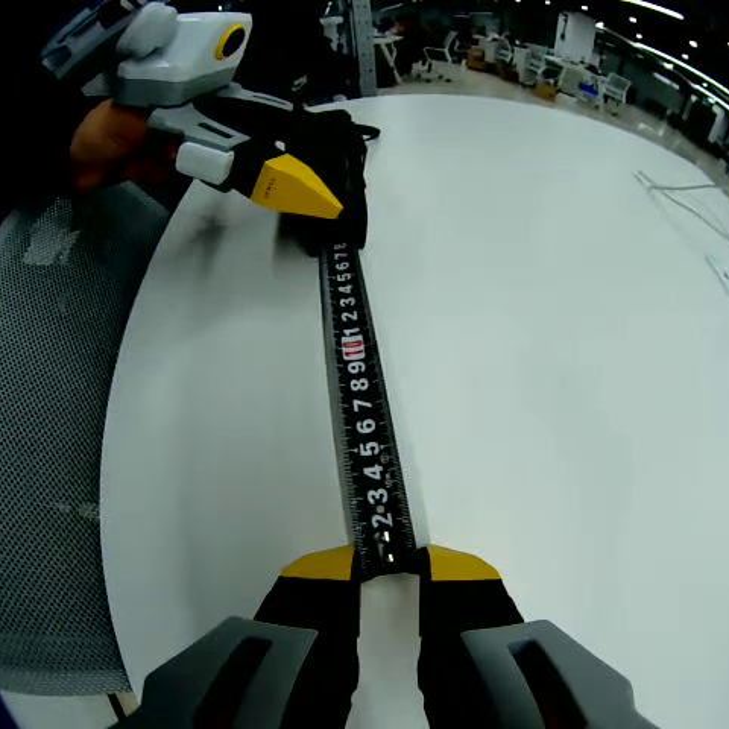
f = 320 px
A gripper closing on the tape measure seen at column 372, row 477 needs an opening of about 0.02 meters.
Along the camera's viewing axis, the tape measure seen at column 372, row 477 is 0.12 meters out.
